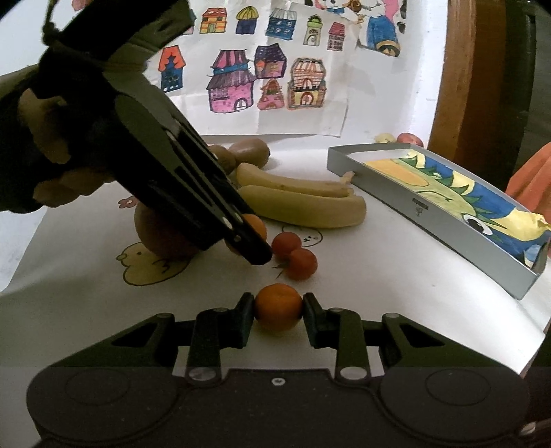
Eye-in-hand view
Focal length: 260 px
the spot at column 476, row 171–the spot at column 354, row 229 distance (mm) = 579
true distance the spot at column 397, row 352 to the spot at column 269, row 211 (mm) = 208
depth reading for the spot at column 167, row 40 (mm) = 119
the spot at column 167, row 40 → the spot at column 260, row 176 length (mm) = 193
